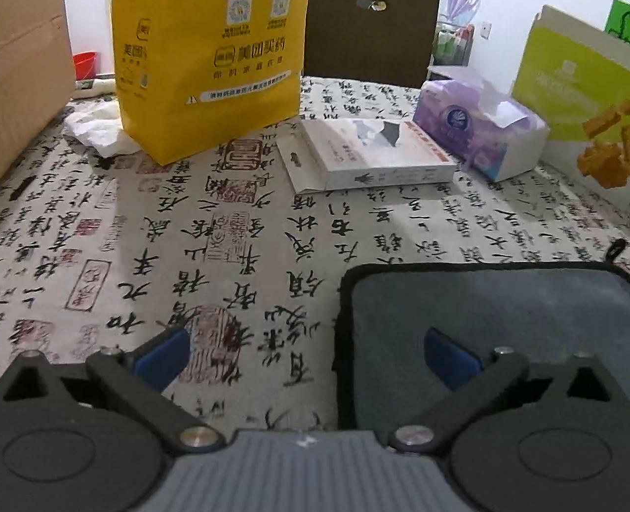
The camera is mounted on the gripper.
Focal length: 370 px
[INFO] direct distance the spot at [220, 33]–the spot at [217, 265] (mm): 179
[INFO] direct distance the spot at [458, 401]–the spot at [430, 258] (mm): 206
[INFO] direct distance the spot at [594, 41]–the spot at [166, 246] (mm): 493
[INFO] the spot at [430, 258] depth estimate (mm): 267
[INFO] measured depth of the spot at [594, 41] (mm): 278
[INFO] range to the spot at [220, 33] (mm): 243
